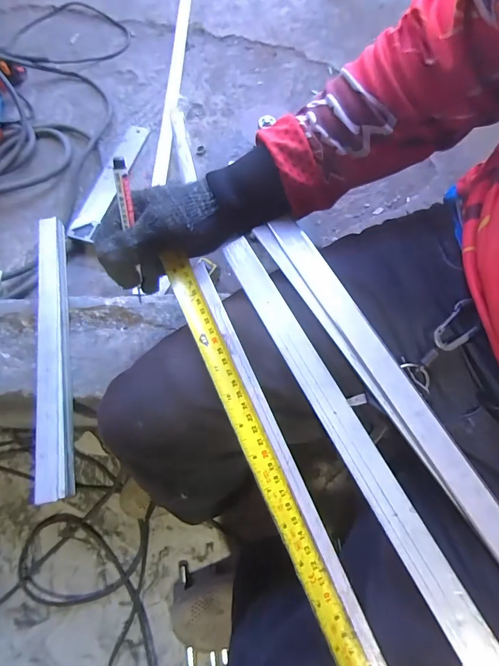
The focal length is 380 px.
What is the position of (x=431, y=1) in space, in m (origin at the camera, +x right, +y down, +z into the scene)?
(0.133, -0.242, 0.274)

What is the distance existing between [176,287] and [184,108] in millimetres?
610

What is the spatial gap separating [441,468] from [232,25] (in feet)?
3.410

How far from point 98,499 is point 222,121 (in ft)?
2.670

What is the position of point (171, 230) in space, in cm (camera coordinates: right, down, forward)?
(-6.6, -8.7, 31.8)

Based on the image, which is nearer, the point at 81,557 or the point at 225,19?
the point at 81,557

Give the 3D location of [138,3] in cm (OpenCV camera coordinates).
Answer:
(-27.4, -81.0, 92.5)

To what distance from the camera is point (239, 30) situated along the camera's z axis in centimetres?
87.7

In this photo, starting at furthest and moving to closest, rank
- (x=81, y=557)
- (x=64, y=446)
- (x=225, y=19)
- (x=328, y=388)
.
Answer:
1. (x=225, y=19)
2. (x=81, y=557)
3. (x=64, y=446)
4. (x=328, y=388)

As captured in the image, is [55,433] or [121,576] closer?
[55,433]

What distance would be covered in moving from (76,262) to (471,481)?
0.656 meters

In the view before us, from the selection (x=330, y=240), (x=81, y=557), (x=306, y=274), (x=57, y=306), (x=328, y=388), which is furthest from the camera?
(x=81, y=557)

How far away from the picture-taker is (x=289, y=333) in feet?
1.029

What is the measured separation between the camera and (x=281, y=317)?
1.050ft

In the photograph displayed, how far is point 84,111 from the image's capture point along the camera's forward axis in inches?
31.07

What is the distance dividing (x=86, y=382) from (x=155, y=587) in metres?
0.480

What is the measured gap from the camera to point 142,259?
13.12 inches

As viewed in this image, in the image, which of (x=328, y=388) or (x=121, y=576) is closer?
(x=328, y=388)

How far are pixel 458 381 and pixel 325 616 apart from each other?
0.201 meters

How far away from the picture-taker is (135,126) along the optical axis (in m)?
0.776

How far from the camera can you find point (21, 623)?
27.55 inches

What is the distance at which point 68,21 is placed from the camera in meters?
0.913

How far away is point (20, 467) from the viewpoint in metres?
0.801
